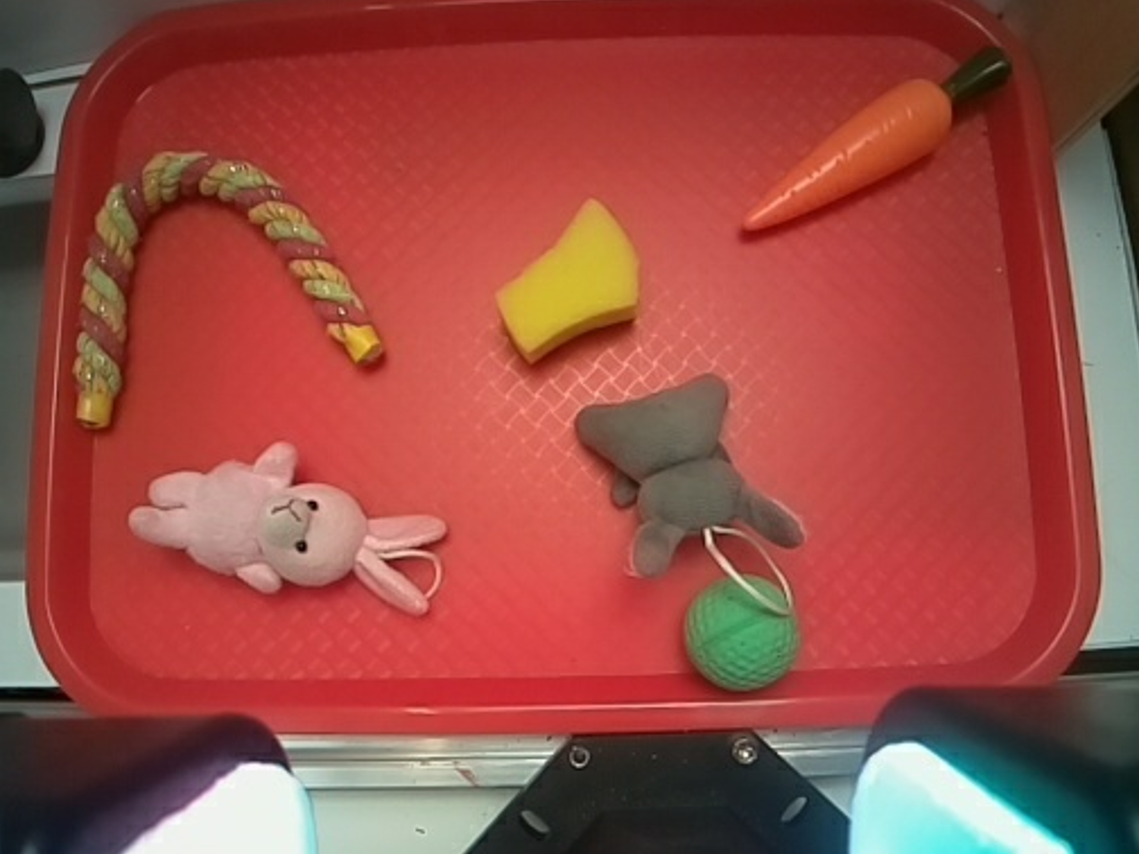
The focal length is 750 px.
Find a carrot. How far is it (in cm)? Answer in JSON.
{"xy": [862, 152], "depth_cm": 30.0}
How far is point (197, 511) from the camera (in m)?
0.286
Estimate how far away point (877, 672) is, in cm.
28.8
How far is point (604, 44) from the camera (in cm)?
32.7
